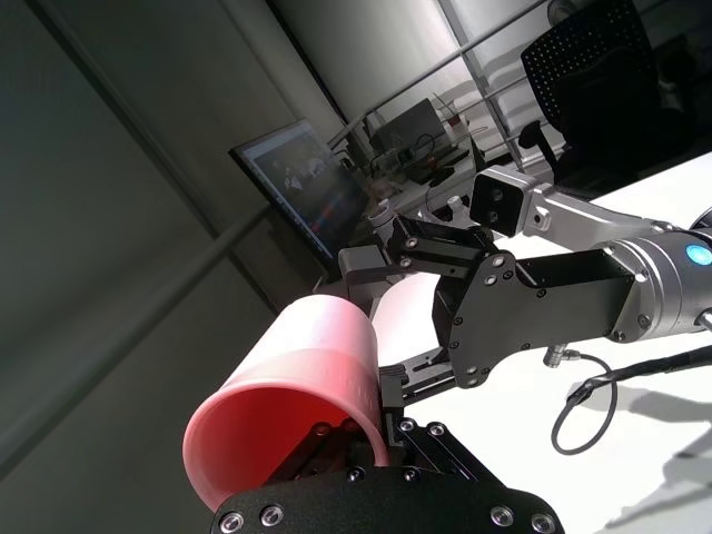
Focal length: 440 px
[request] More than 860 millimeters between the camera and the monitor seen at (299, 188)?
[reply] yep
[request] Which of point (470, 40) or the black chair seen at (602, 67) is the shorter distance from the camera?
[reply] Closer: the black chair seen at (602, 67)
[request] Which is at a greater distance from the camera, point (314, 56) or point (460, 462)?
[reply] Point (314, 56), by depth.
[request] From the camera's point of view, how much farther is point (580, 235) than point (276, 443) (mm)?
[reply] 106 millimeters more distance.
